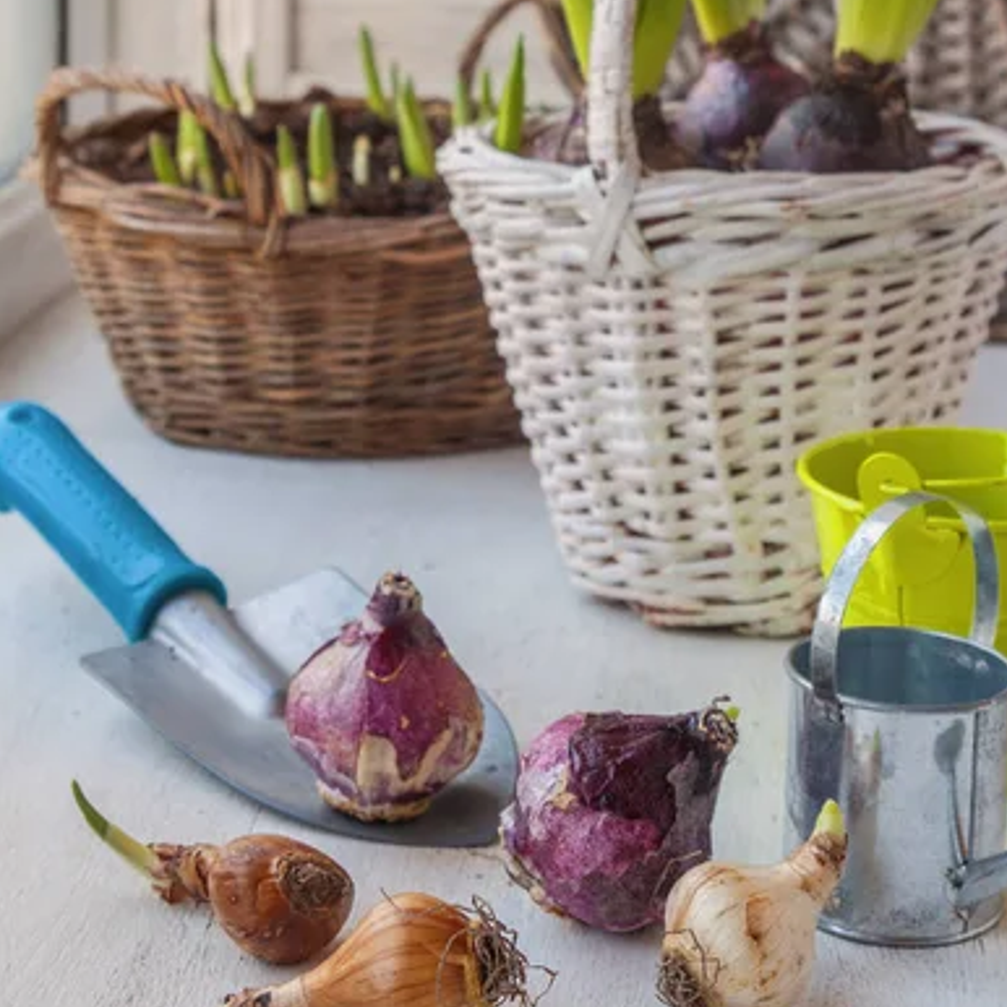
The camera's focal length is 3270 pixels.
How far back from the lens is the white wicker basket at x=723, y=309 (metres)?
Roughly 1.054 metres.

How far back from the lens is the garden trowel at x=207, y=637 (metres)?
Roughly 1.076 metres.

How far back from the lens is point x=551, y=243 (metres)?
Roughly 1.070 metres.

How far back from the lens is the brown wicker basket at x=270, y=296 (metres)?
Roughly 1.286 metres.

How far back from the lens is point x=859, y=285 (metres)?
Roughly 1.061 metres.

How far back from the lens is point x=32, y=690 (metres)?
Roughly 1.076 metres.

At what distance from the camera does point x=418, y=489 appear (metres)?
Around 1.297 metres.

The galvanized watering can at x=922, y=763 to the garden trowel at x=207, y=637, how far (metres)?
Somewhere around 0.275 metres.

